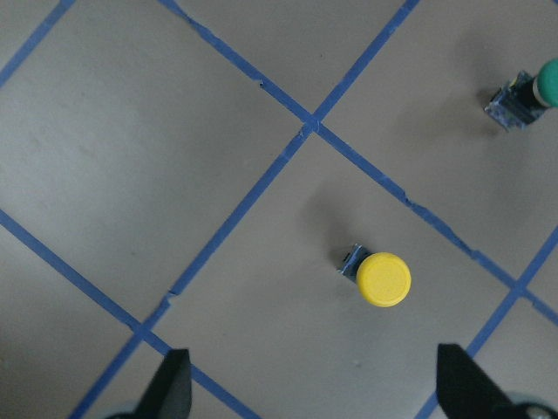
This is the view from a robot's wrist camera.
Operator: Please work out how wide the cap near [382, 274] is. [cm]
Robot: 3.9
